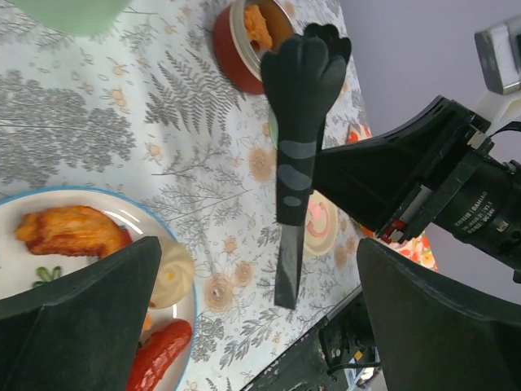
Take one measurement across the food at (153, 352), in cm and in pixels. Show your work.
Real span ≈ 2.6 cm
Edges: (144, 345), (169, 365)
Apparent span = √((169 − 144)² + (365 − 345)²) = 32 px
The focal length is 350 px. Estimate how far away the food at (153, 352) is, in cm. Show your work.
Distance = focal length × real span / apparent span = 350 × 2.6 / 32 = 28.4 cm
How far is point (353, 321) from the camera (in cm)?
54.0
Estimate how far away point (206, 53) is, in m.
0.414
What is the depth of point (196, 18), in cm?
41.0
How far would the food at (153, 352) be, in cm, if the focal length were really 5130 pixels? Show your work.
Distance = focal length × real span / apparent span = 5130 × 2.6 / 32 = 416.8 cm
